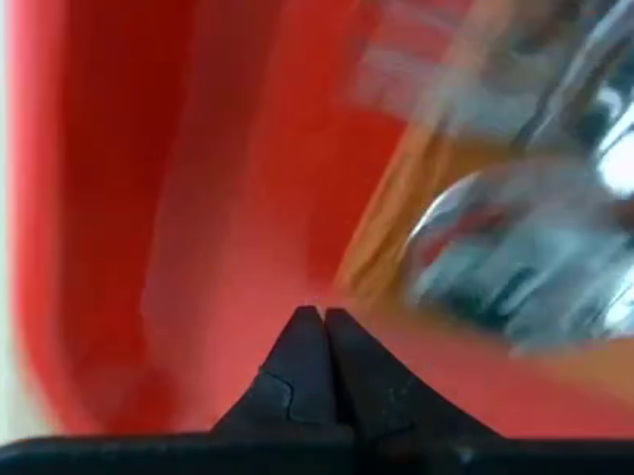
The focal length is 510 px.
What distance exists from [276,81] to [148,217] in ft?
0.136

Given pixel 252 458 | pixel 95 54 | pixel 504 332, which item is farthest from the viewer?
pixel 504 332

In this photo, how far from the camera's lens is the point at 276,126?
0.100 meters

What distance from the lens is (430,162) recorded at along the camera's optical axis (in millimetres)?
99

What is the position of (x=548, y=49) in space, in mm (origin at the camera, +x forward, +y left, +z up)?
(85, -37, 30)

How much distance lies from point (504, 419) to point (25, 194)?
0.407 feet

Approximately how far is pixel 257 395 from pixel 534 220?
6.4 cm

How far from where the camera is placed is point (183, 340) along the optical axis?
0.124 meters

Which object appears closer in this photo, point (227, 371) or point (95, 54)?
point (95, 54)

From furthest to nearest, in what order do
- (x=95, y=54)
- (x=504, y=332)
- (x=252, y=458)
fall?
(x=504, y=332) → (x=95, y=54) → (x=252, y=458)

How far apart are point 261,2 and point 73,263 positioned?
68 millimetres

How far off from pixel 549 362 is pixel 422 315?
0.103ft

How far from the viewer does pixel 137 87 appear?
0.316 ft

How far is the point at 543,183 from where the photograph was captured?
0.096 meters

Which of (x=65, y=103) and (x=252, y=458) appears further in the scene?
(x=65, y=103)

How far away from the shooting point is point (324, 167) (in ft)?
0.337

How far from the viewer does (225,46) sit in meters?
0.093

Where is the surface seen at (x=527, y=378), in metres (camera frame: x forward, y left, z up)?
(0.120, -0.049, -0.033)

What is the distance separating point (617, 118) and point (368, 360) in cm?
5.9

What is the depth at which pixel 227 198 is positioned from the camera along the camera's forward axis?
108 millimetres

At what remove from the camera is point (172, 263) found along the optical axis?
0.379 ft

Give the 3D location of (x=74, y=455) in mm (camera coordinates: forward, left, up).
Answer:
(33, 17, -15)
